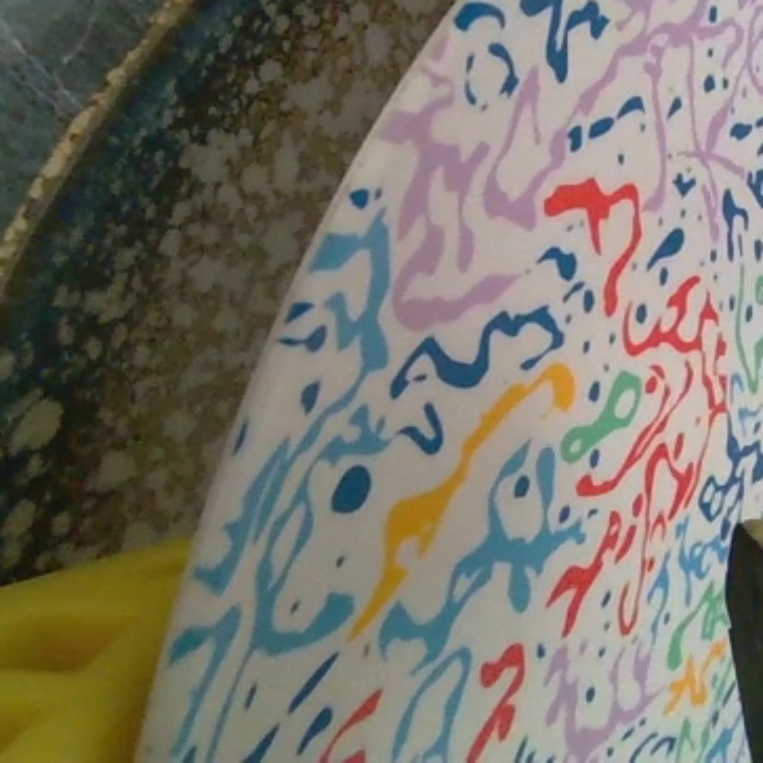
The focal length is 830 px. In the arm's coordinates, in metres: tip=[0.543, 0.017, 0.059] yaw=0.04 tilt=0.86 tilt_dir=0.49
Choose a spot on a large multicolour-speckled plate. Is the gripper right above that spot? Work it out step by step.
Large multicolour-speckled plate: at (619, 175)
Spot straight below the gripper: (471, 557)
Error right in the image ≈ 0.032 m
Error up in the image ≈ 0.043 m
Image right, in the arm's axes = (cos(yaw), sin(yaw)) = (cos(0.04), sin(0.04)) = (0.999, 0.040)
Image up, in the arm's axes = (-sin(yaw), cos(yaw)) = (-0.040, 0.999)
Move = error right · image right + error up · image up = 0.032 · (0.999, 0.040) + 0.043 · (-0.040, 0.999) = (0.030, 0.044) m
Goal = tip + move = (0.543, 0.017) + (0.030, 0.044) = (0.573, 0.061) m
Distance to move = √(0.030² + 0.044²) = 0.053 m
Lined up (within 0.02 m)? 0.053 ≥ 0.02, so no
